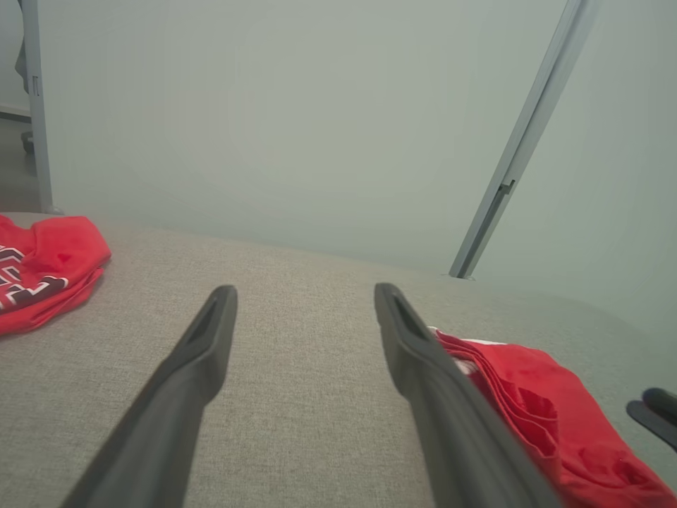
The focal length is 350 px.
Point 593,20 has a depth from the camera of 27 inches.
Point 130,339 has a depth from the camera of 10 inches.
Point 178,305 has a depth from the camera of 12 inches.
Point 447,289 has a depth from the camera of 20 inches.
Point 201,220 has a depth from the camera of 30 inches.
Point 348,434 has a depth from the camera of 9 inches.
